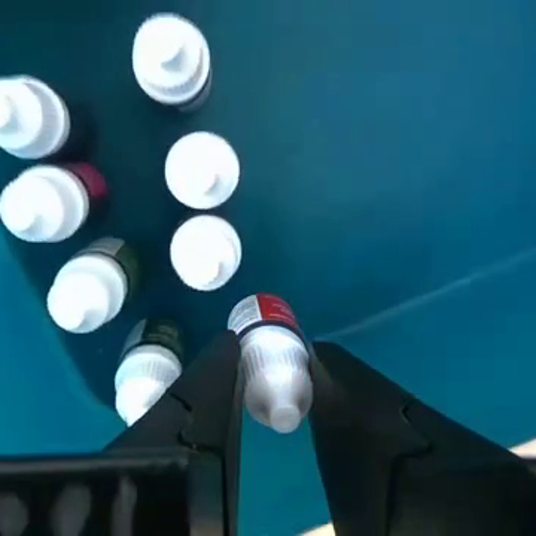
The real width of the small white-capped bottle at [207, 244] is roughly 18 mm.
The span of the white cap at [200, 158] from edge to edge is 17 mm.
Between the white cap at [200, 158] and the tiny white-topped bottle at [21, 116], the distance is 39 mm.
The z-distance from the camera to the tiny white-topped bottle at [21, 116] is 100 mm.
